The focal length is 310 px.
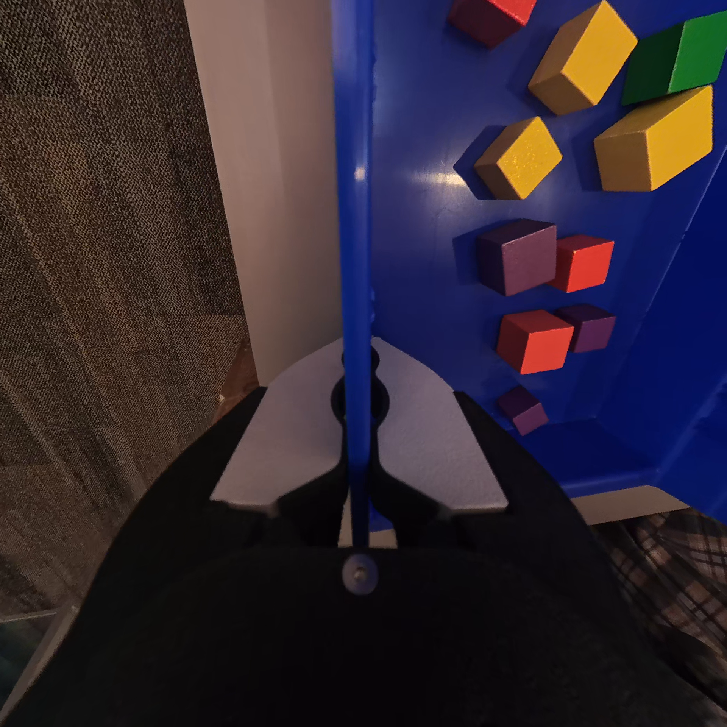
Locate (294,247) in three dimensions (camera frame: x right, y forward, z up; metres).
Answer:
(-0.032, 0.142, 0.054)

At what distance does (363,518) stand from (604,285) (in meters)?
0.187

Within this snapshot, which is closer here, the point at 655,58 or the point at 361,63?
the point at 361,63

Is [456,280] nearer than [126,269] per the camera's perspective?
Yes

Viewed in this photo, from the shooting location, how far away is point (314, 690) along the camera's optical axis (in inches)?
1.51

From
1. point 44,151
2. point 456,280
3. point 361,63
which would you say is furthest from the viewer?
point 44,151

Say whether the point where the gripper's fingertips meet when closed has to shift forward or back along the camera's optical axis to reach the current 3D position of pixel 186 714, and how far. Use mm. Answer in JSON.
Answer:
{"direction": "back", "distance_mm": 107}

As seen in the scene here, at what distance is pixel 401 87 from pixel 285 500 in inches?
5.77

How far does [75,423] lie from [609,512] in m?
1.374

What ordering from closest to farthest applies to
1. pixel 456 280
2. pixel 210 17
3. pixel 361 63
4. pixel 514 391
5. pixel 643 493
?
pixel 361 63 → pixel 210 17 → pixel 456 280 → pixel 514 391 → pixel 643 493

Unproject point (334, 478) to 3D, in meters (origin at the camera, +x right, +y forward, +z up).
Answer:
(-0.006, 0.069, -0.026)

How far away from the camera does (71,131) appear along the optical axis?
2.146 feet

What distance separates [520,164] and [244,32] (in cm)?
10.9

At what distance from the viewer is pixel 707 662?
325mm

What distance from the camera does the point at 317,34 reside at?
108mm

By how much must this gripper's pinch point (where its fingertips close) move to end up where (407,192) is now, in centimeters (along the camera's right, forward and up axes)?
(2.0, -0.9, 6.6)

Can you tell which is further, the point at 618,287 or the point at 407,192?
the point at 618,287

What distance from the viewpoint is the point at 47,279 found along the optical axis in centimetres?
78.3

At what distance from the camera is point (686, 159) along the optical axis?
122 millimetres

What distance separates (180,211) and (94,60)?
284mm

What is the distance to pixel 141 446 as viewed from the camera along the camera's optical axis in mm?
1078

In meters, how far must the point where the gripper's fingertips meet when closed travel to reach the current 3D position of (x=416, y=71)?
0.106

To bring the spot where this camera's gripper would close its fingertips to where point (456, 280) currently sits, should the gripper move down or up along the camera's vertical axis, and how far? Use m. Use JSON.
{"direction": "up", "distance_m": 0.034}

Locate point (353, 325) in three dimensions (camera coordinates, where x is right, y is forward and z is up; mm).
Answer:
(-2, 62, 8)

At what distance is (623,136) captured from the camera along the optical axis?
12.3cm

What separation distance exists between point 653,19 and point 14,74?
40.62 inches

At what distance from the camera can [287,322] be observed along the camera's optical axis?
160 millimetres
